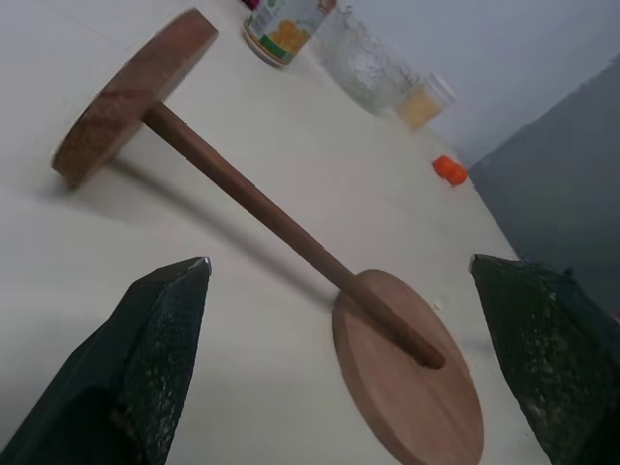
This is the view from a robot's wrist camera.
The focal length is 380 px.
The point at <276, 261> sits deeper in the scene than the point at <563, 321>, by 0.167 m.
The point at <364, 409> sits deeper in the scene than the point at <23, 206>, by 0.059 m.
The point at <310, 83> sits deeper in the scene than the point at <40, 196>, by 0.310 m.
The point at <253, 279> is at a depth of 0.213 m.
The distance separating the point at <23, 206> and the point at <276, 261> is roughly 0.129 m.
